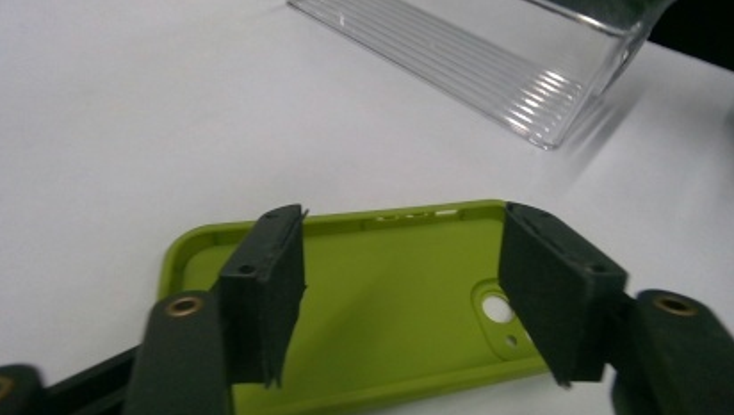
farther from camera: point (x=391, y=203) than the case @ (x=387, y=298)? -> Yes.
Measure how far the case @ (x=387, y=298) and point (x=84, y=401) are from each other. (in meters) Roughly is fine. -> 0.11
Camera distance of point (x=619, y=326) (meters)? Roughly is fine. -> 0.07
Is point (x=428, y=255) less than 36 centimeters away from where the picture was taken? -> Yes.
